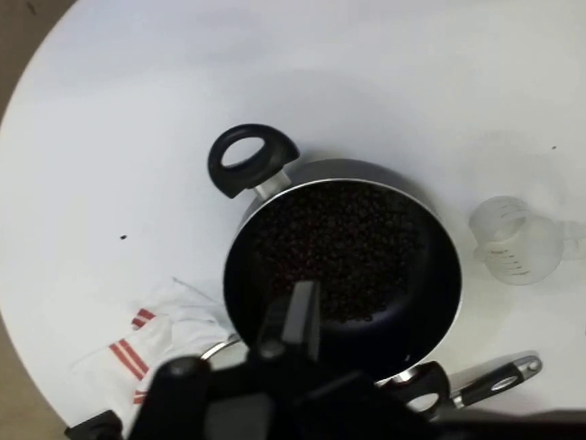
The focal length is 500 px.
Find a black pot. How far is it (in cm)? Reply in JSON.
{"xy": [381, 346], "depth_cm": 60.4}
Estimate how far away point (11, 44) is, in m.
1.273
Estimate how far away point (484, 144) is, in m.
0.558
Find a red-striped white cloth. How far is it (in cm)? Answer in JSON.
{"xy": [179, 323], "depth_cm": 64.0}
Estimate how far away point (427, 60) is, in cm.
51.6
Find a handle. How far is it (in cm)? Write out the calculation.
Location: (242, 177)
Opposite edges: (212, 179), (280, 132)
Size in pixels = √((280 − 212)² + (179 − 132)²) = 83 px
Real size ≈ 7.7 cm
Depth = focal length × real size / size in pixels = 500 × 7.7 / 83 = 46.4 cm
